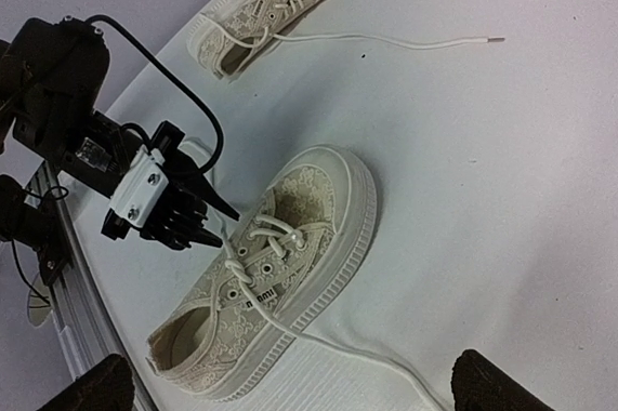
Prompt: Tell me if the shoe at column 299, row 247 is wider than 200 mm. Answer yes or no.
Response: No.

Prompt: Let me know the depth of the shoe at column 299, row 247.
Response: Around 0.277 m.

